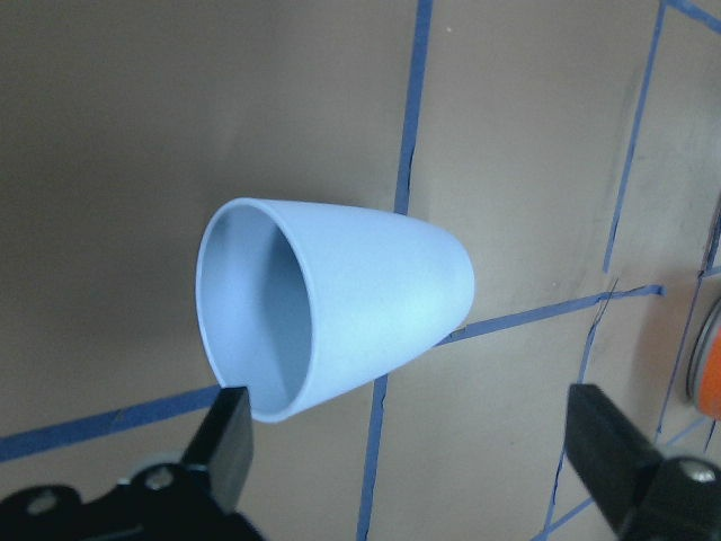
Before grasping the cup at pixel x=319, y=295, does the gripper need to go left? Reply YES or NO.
YES

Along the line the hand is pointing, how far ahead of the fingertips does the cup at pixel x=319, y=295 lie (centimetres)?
1.3 cm

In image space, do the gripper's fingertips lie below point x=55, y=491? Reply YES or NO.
NO

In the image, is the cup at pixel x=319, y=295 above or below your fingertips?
above

